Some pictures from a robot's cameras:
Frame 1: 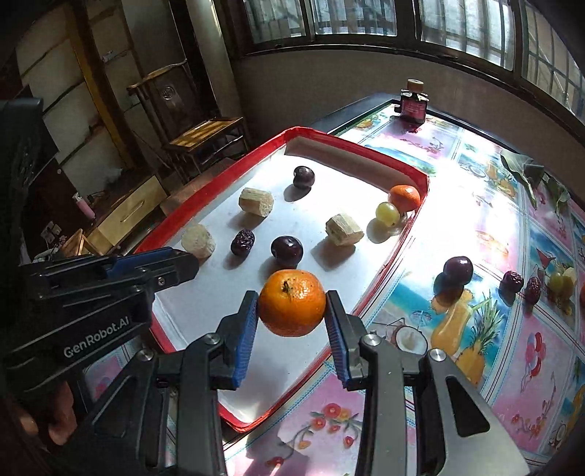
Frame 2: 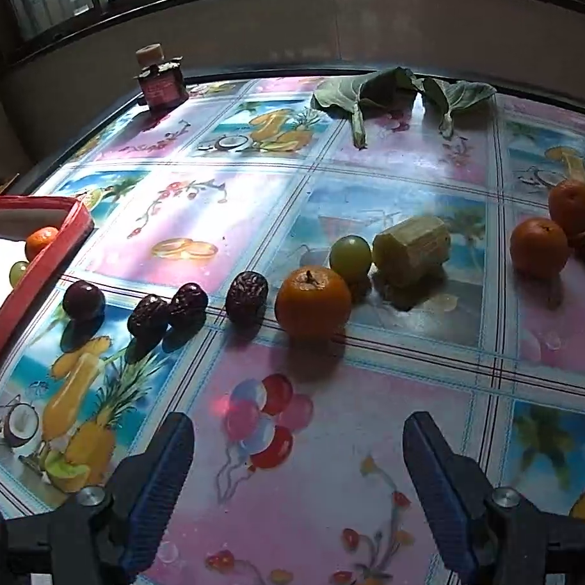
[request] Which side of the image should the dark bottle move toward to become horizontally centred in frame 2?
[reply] right
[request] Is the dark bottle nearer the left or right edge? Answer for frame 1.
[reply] right
